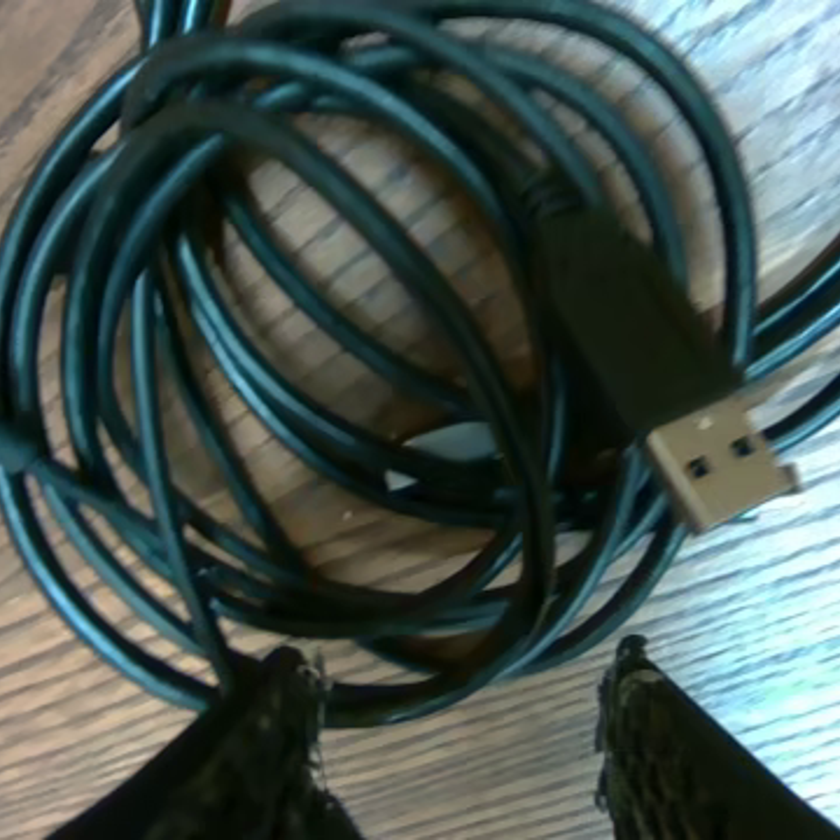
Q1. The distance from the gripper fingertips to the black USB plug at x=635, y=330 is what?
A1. Approximately 5.0 centimetres.

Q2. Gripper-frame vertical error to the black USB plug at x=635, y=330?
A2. 4.1 centimetres up.

